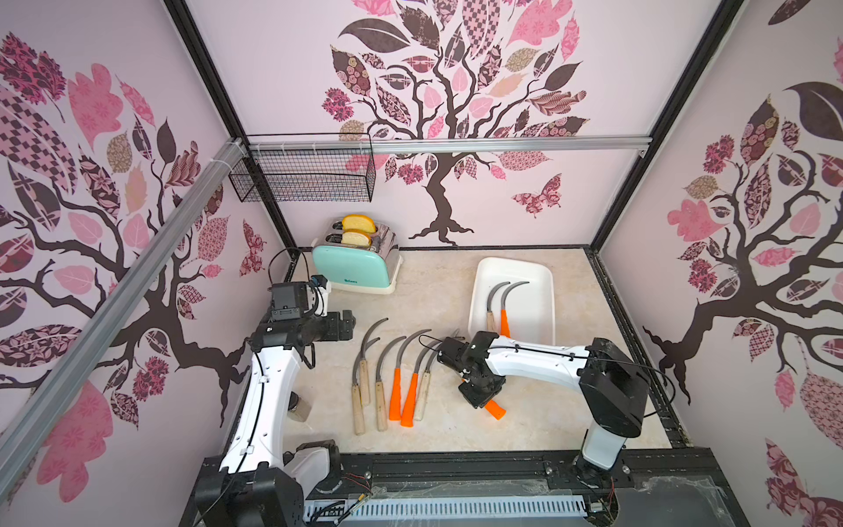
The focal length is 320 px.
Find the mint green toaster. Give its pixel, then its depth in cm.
(373, 268), 101.1 cm
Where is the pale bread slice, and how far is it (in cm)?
(351, 239), 99.9 cm
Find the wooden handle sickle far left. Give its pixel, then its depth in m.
(357, 407), 0.845 m
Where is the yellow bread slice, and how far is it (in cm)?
(370, 227), 103.5 cm
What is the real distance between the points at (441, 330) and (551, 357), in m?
0.512
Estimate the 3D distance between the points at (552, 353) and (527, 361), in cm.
4.4
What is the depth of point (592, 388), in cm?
44.9
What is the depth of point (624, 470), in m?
0.752
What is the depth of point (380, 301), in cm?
109.7
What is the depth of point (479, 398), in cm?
74.5
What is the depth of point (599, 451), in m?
0.605
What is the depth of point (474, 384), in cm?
71.8
